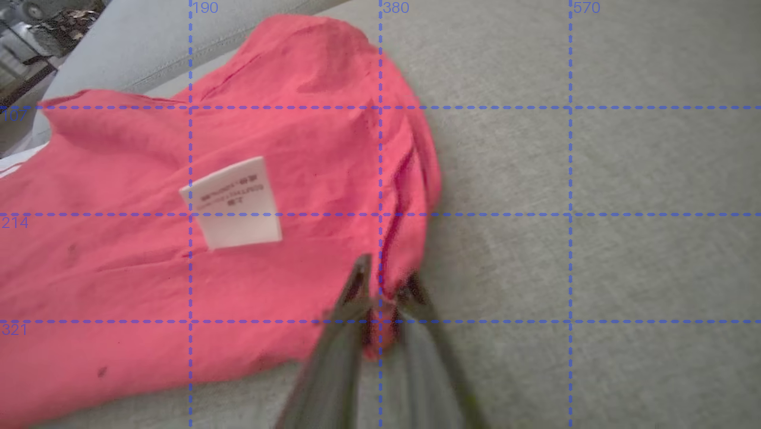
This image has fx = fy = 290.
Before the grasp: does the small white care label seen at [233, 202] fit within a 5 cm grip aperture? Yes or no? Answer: yes
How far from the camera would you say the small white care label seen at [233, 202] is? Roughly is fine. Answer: 10 cm
